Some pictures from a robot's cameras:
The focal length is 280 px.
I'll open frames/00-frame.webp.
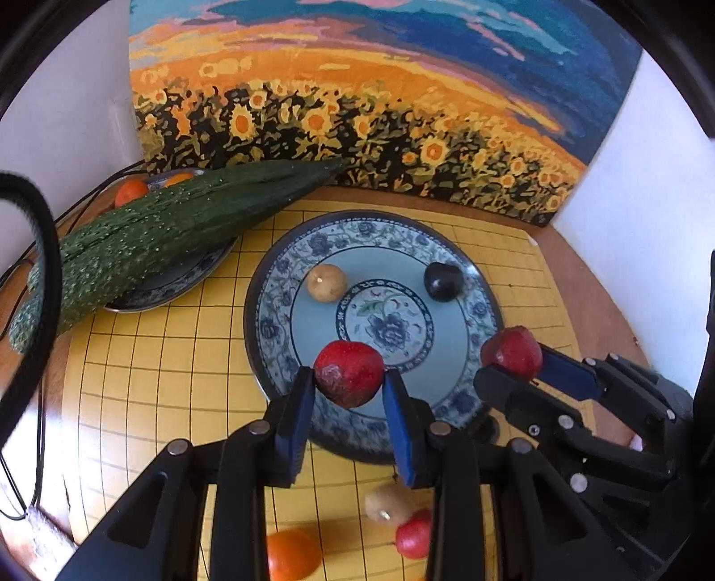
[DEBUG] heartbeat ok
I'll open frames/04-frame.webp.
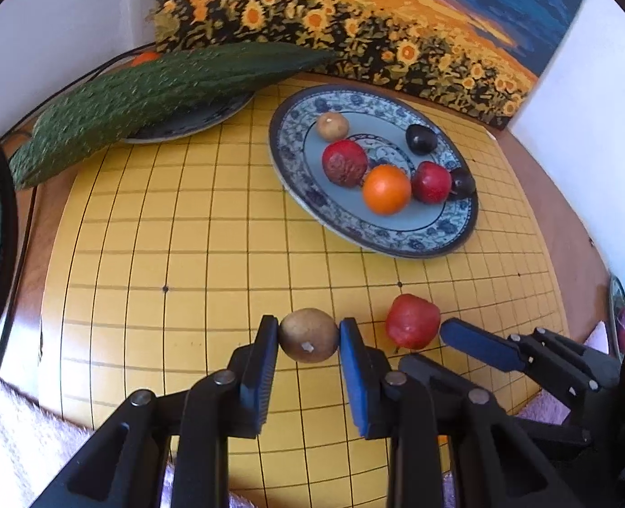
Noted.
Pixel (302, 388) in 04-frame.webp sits 13 centimeters from the camera.
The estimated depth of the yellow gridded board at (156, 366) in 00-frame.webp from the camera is 14 centimeters.
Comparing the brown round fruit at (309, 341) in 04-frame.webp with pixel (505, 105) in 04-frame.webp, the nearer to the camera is the brown round fruit at (309, 341) in 04-frame.webp.
